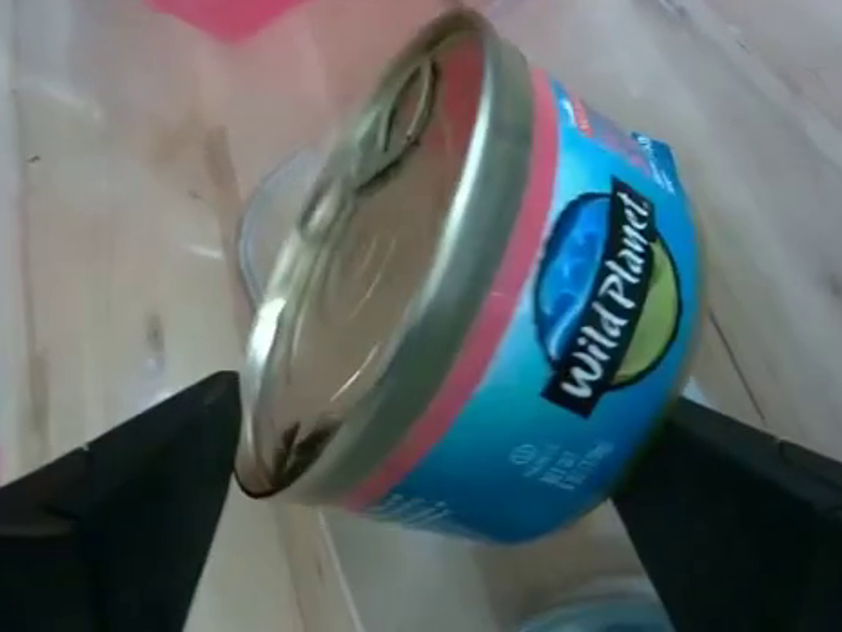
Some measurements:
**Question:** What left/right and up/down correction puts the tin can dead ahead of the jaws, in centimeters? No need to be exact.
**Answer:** It needs 0 centimeters to the right and 3 centimeters up.

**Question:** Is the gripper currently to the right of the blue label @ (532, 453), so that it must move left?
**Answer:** no

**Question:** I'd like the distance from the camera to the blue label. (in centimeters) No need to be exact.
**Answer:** 7 centimeters from the camera.

